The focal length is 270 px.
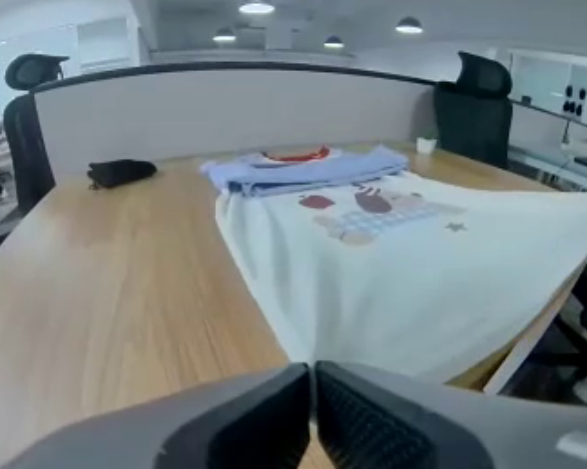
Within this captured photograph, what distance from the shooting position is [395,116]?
0.997 metres

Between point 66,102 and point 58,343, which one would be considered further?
point 66,102

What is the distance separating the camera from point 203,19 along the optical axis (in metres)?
4.724

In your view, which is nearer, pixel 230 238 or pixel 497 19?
pixel 230 238

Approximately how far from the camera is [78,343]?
191mm

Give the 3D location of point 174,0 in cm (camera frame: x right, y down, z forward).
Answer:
(-235.1, -452.6, 413.2)

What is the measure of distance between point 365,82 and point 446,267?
0.832 meters

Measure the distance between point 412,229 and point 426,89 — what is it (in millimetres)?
960

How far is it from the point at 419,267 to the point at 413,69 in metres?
6.715

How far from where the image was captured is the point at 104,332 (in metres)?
0.204

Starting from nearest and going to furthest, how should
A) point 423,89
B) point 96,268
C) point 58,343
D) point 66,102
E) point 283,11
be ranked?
point 58,343, point 96,268, point 66,102, point 423,89, point 283,11

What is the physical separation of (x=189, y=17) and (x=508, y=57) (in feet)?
21.168

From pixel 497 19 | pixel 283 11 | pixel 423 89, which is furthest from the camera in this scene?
pixel 283 11

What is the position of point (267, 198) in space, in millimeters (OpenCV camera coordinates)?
(-44, -60, 451)

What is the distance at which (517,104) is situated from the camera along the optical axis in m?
1.319

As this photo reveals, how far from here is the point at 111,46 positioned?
11.658ft

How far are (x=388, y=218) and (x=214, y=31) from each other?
6.578 metres

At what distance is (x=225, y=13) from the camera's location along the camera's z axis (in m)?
4.830

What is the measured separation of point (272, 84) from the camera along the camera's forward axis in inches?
29.89

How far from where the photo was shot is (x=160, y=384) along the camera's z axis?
168 mm

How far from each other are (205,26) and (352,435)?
22.279 ft

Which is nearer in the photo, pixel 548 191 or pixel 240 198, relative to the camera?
pixel 240 198

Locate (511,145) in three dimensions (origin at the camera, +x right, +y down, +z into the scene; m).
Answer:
(1.199, -0.491, 1.219)
